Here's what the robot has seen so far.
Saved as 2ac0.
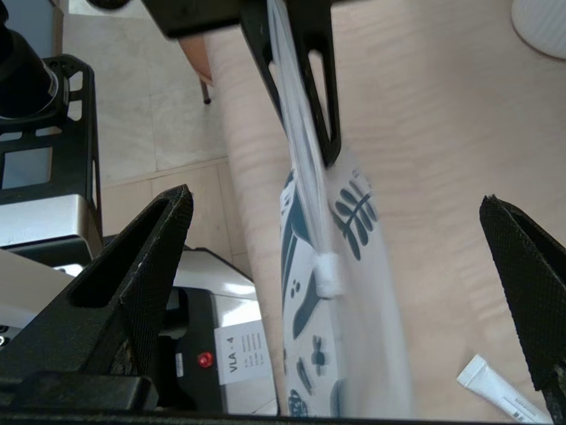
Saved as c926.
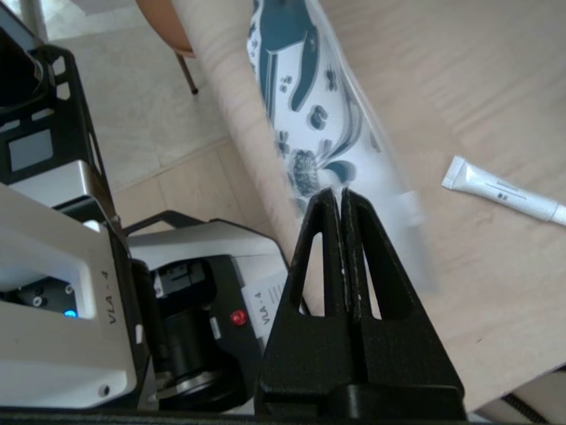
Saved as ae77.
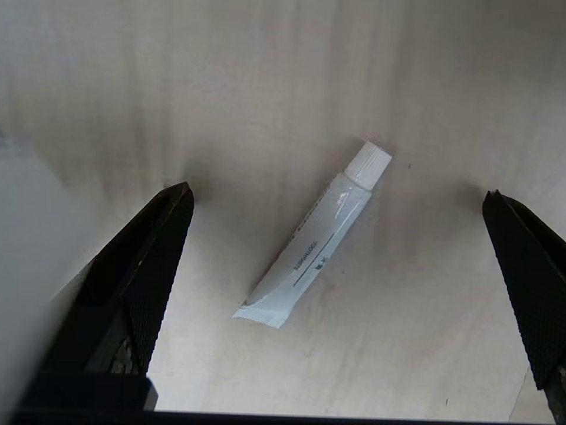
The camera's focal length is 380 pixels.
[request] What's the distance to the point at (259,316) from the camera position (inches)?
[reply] 5.6 in.
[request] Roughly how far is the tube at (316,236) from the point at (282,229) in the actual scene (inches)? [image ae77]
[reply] 0.5 in.
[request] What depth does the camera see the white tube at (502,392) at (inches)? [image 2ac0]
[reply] 8.0 in.
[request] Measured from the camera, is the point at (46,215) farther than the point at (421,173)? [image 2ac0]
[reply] Yes.
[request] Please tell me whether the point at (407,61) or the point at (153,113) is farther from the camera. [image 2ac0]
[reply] The point at (153,113).
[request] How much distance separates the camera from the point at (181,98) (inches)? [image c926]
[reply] 56.4 in.
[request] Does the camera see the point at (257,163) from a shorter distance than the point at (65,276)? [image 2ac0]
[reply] Yes.
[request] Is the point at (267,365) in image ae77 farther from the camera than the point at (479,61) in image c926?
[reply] No.
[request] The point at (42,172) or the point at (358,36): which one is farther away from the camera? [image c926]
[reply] The point at (42,172).
